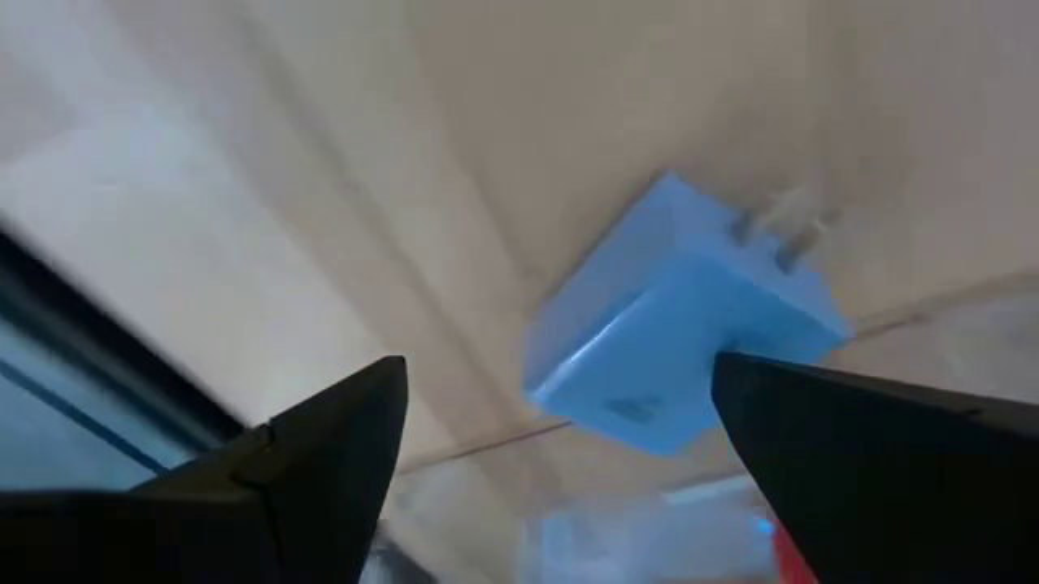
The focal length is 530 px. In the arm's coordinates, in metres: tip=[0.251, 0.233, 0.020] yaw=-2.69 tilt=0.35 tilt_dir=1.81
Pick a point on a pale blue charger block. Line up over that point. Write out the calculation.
Pale blue charger block: at (676, 294)
Where the gripper would land: (569, 352)
Error right in the image: about 0.019 m
Error up in the image: about 0.018 m
Image right, in the arm's axes = (cos(yaw), sin(yaw)) = (cos(-2.69), sin(-2.69)) = (-0.900, -0.436)
Image up, in the arm's axes = (-sin(yaw), cos(yaw)) = (0.436, -0.900)
Move = error right * image right + error up * image up = 0.019 * (-0.900, -0.436) + 0.018 * (0.436, -0.900) = (-0.009, -0.024) m
Goal = tip + move = (0.251, 0.233) + (-0.009, -0.024) = (0.242, 0.209) m
Distance to move = sqrt((-0.009)^2 + (-0.024)^2) = 0.026 m
Lined up already (within 0.02 m)? 0.026 >= 0.02, so no
